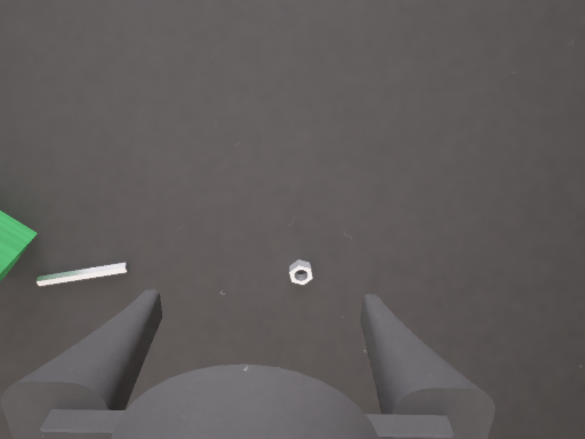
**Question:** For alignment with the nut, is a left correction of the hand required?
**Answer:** Nope

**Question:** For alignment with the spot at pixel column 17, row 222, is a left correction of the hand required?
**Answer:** Yep

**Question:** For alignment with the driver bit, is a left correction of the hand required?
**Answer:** Yep

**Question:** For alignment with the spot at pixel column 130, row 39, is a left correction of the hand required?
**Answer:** Yep

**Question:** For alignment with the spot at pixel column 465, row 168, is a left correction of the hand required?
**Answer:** Nope

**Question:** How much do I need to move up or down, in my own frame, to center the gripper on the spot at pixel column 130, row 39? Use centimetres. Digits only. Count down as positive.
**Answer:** -7.5

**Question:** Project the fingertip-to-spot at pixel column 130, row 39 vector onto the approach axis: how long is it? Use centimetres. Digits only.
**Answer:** 10.7

